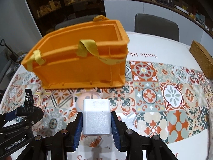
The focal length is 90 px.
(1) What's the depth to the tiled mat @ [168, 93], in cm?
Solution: 22.2cm, roughly.
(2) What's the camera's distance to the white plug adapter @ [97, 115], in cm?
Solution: Around 11.1cm.
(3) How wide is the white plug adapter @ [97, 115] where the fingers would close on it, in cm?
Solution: roughly 3.5cm
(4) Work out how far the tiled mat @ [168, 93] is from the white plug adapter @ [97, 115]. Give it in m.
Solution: About 0.256m.
